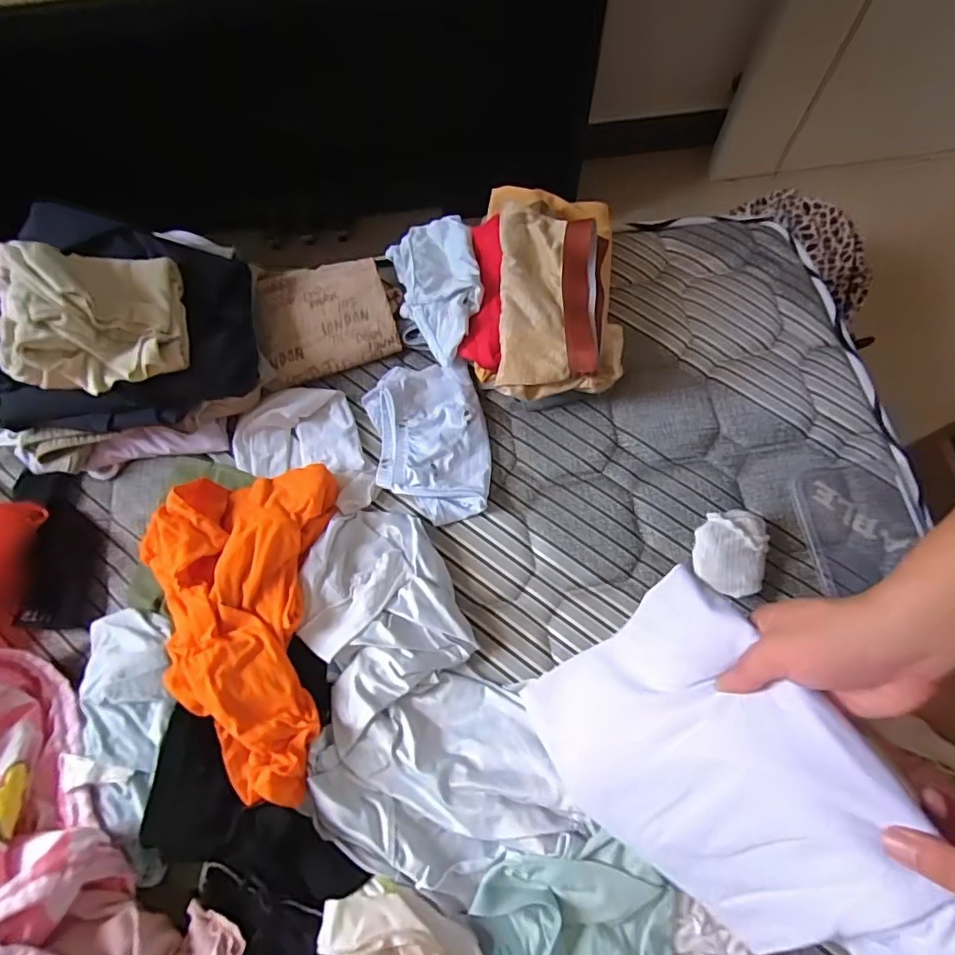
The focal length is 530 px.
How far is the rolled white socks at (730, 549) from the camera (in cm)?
55.4
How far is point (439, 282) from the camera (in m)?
0.618
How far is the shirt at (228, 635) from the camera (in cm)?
51.2
